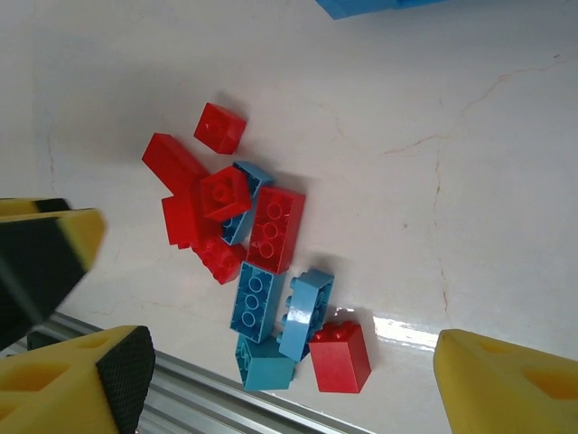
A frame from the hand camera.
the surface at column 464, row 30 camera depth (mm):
221
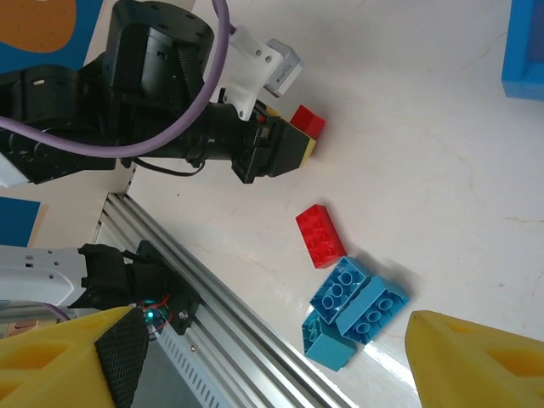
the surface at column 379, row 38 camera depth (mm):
369
